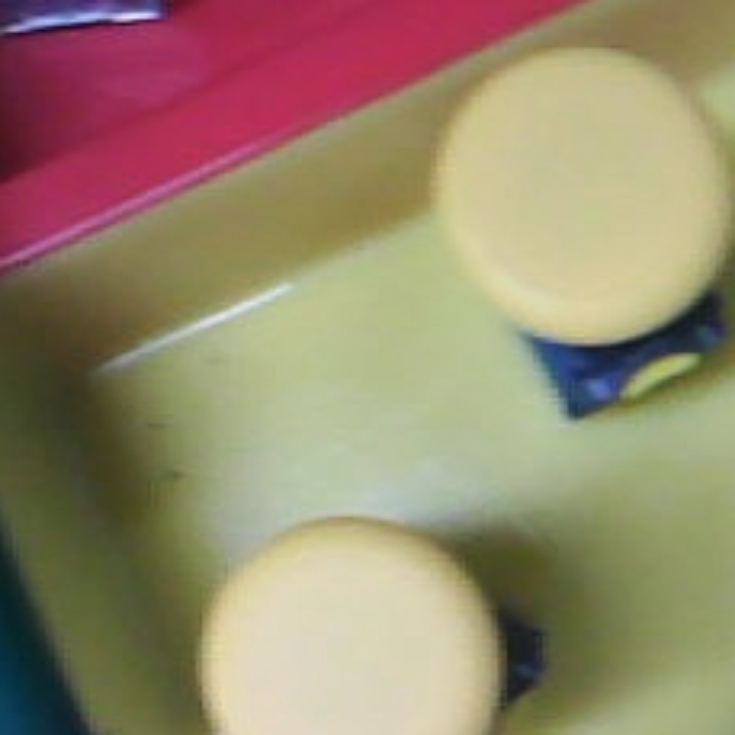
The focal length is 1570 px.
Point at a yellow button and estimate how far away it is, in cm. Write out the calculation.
Pixel: (582, 194)
Edges: (520, 61), (653, 328)
Size in pixels = √((653 − 520)² + (328 − 61)²) = 298 px
Physical size ≈ 3.9 cm
Distance = focal length × physical size ÷ size in pixels = 1570 × 3.9 ÷ 298 = 20.5 cm
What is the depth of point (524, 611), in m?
0.27
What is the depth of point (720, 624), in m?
0.27
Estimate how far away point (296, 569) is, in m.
0.20
